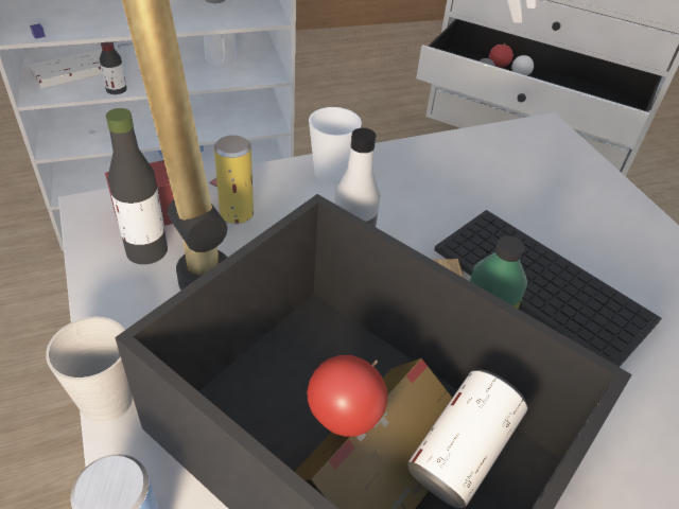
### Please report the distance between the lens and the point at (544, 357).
approx. 66.1 cm

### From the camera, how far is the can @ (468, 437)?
approx. 59.7 cm

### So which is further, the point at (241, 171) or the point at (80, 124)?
the point at (80, 124)

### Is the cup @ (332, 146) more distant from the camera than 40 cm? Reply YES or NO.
YES

